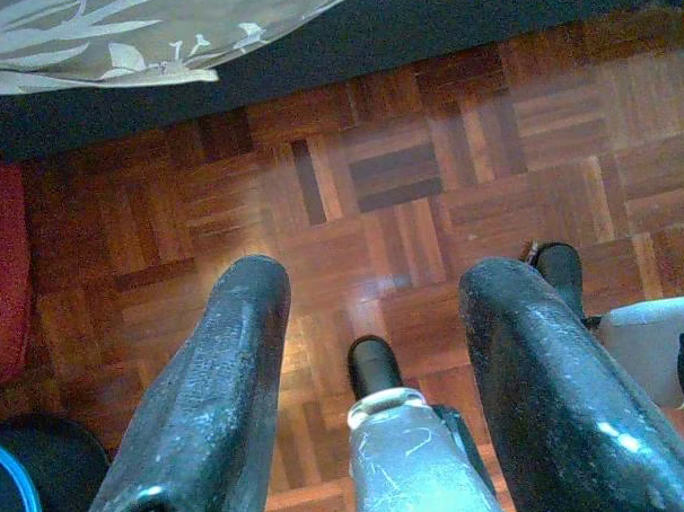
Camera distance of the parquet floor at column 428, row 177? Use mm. 678
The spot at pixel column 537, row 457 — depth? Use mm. 67
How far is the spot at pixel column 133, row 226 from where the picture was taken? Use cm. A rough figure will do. 69
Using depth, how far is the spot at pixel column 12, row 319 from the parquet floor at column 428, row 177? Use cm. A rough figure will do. 63
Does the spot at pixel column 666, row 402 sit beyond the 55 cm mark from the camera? Nope
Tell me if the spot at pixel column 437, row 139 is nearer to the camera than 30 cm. Nope
